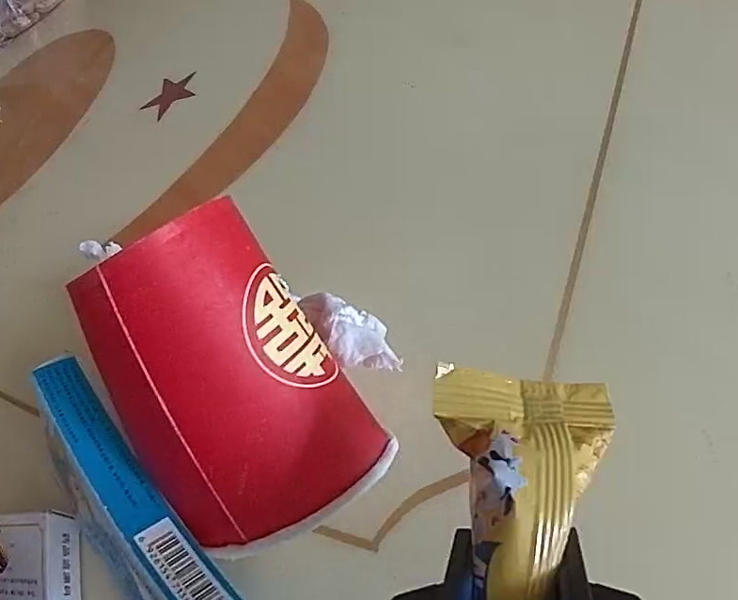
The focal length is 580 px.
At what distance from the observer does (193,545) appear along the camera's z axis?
0.15 m

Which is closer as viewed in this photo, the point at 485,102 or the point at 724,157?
the point at 724,157

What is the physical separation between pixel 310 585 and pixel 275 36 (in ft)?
0.97

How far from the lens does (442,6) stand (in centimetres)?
30.5

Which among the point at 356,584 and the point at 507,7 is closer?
the point at 356,584

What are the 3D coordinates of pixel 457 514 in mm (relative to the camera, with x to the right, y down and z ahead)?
(28, 70, 179)

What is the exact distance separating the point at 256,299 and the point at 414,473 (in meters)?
0.09

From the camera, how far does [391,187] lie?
0.25 metres

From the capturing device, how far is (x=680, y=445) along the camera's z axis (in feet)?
0.56

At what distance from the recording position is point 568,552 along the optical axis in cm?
9.7

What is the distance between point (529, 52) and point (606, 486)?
0.22 metres

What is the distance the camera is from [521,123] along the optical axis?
0.25 m

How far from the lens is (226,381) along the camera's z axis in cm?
14.1

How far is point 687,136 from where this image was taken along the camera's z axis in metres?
0.23

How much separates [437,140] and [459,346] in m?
0.10

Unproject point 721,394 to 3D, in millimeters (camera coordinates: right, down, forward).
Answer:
(123, 31, 173)

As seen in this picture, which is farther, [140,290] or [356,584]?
[356,584]
